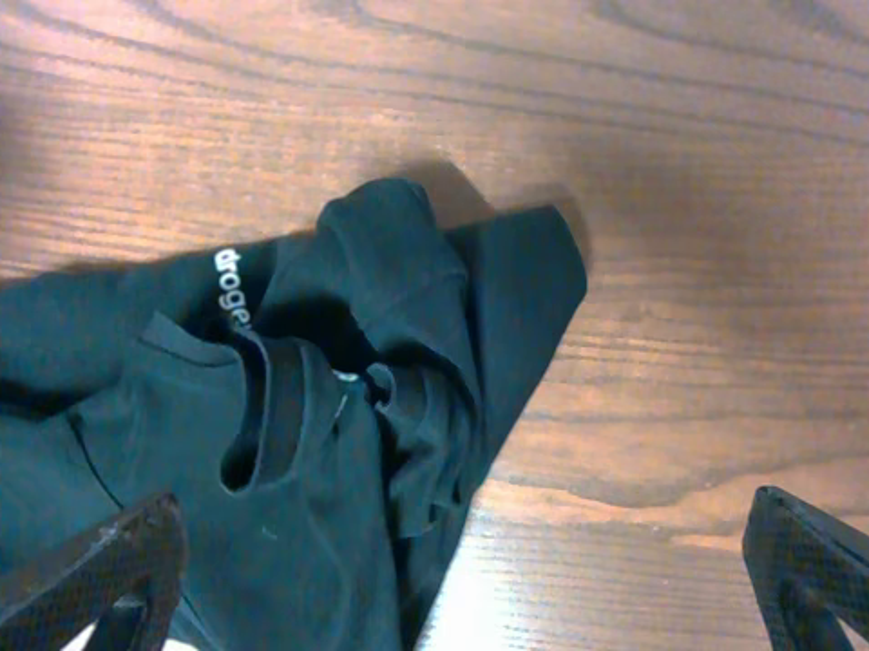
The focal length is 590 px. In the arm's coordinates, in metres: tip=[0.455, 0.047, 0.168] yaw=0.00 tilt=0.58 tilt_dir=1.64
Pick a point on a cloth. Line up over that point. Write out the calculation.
Cloth: at (286, 378)
Going straight down, the gripper lands at: (477, 460)
Gap right in the picture ≈ -0.075 m
Gap up in the picture ≈ 0.033 m
Picture right, in the arm's axes = (cos(yaw), sin(yaw)) = (cos(0.00), sin(0.00)) = (1.000, 0.000)
Picture up, in the arm's axes = (-sin(yaw), cos(yaw)) = (0.000, 1.000)
Move = gap right × picture right + gap up × picture up = -0.075 × (1.000, 0.000) + 0.033 × (0.000, 1.000) = (-0.075, 0.033) m
Goal = tip + move = (0.455, 0.047) + (-0.075, 0.033) = (0.380, 0.080) m
Distance to move = √((-0.075)² + 0.033²) = 0.082 m
Lined up to begin with (within 0.02 m)? 0.082 ≥ 0.02, so no
